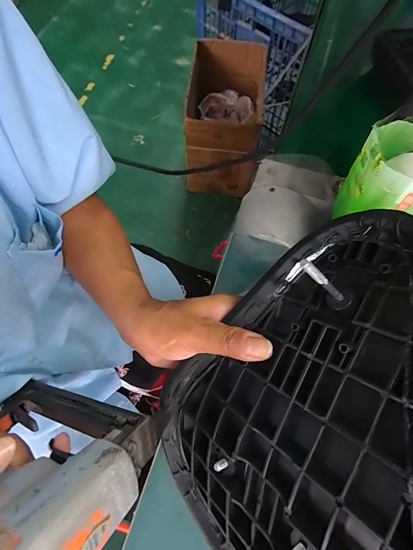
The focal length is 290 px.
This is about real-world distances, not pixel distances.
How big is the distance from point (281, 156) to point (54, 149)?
24.9cm

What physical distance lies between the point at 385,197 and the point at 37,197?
28.4cm

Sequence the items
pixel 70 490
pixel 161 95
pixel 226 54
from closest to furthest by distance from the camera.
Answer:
pixel 70 490 → pixel 226 54 → pixel 161 95

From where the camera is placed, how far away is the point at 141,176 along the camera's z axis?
1225mm

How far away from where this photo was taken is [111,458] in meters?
0.170

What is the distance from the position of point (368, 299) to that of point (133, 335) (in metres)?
0.168

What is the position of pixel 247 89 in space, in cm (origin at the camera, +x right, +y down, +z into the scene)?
(16.6, -75.1, 115.9)

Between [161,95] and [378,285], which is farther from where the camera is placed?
[161,95]

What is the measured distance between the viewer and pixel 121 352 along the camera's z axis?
0.395 m

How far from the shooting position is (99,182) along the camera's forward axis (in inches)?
11.30

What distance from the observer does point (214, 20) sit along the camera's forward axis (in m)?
1.268

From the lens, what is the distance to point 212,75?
1.151m

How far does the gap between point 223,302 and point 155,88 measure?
1.786m

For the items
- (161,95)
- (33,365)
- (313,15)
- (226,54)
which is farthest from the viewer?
(313,15)

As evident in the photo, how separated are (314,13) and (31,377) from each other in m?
2.796

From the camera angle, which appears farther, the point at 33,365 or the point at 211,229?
the point at 211,229

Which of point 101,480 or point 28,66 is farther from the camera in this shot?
point 28,66

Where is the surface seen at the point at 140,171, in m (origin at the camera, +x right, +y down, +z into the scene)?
(-0.279, -0.437, 1.202)

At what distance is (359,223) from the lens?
19.2cm

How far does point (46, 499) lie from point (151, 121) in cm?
164.0

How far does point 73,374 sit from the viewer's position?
0.340 m

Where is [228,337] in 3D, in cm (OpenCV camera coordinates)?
(1.5, 4.2, 19.6)

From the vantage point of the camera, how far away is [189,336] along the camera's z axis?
202 millimetres
